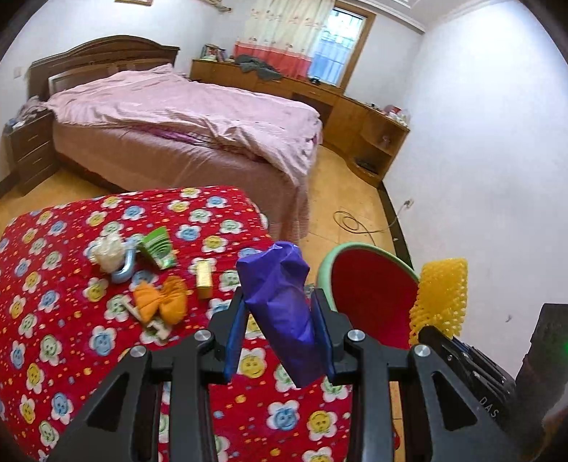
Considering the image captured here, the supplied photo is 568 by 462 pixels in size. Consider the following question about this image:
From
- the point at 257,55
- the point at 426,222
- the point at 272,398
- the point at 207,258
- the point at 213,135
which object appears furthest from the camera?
the point at 257,55

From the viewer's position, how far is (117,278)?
21.8 cm

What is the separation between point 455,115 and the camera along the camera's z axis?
1122 millimetres

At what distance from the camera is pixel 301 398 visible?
196mm

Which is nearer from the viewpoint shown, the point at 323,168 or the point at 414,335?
the point at 414,335

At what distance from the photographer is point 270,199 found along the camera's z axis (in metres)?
0.876

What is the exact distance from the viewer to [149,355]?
0.061m

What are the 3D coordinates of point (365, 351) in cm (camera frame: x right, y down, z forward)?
(2.9, 4.2, 6.6)

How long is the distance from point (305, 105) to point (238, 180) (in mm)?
1597

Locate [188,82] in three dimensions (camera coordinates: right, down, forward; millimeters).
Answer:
(-1067, -1680, 1918)

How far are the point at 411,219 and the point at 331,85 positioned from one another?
8.130 ft

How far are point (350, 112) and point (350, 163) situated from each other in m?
0.730

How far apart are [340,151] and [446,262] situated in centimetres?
299.6

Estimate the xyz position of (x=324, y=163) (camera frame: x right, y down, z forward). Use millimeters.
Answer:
(463, -781, 2452)

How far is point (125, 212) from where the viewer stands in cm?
31.8

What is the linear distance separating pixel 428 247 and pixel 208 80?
137.03 inches

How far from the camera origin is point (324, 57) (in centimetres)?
262.3

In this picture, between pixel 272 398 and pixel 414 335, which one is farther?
pixel 272 398

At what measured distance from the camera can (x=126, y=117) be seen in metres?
0.825

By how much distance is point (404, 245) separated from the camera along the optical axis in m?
1.464

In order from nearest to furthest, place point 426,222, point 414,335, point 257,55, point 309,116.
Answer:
point 414,335
point 426,222
point 309,116
point 257,55

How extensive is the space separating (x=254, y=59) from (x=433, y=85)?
7.930 ft

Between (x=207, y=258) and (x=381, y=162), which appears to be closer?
(x=207, y=258)
